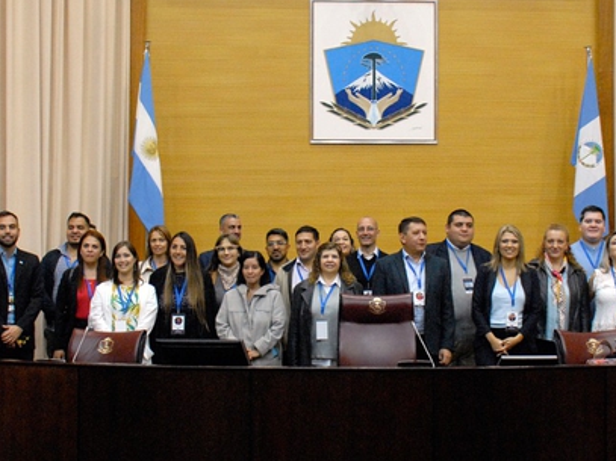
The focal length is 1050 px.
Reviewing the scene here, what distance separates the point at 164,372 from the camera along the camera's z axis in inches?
177

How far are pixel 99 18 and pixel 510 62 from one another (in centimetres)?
307

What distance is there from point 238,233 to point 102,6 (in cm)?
212

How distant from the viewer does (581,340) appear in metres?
5.02

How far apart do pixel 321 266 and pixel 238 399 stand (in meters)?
1.35

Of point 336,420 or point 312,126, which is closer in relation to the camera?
point 336,420

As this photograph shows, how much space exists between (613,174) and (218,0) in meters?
3.24

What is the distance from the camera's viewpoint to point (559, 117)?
7.85 metres

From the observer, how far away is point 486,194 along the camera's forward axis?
25.7 ft

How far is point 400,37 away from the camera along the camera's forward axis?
7.79 metres

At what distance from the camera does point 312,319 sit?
5.60m

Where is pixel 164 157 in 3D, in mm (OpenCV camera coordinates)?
(-1071, -543, 7856)

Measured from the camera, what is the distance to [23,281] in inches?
255

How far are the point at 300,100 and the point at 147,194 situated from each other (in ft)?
4.40

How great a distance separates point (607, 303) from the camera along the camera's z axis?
5.46 metres

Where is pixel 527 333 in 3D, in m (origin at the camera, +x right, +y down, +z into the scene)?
(1.14, 0.54, 5.42)

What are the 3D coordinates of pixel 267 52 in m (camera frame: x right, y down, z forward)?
(-0.30, -1.34, 7.82)

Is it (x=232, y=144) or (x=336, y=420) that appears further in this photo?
(x=232, y=144)

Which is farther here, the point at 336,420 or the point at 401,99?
the point at 401,99

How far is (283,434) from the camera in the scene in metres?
4.43

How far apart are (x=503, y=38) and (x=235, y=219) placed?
8.63 ft
